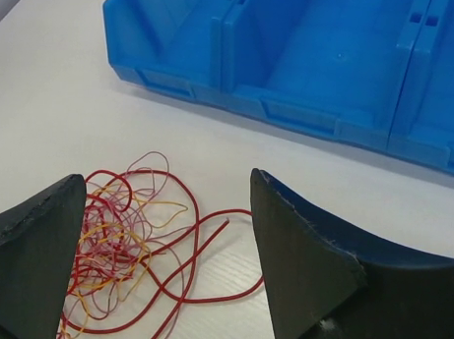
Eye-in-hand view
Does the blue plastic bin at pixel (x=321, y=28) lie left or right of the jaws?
right

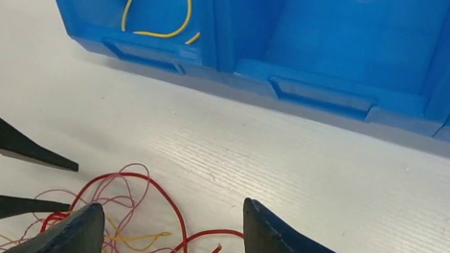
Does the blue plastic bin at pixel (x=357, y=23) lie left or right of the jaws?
right

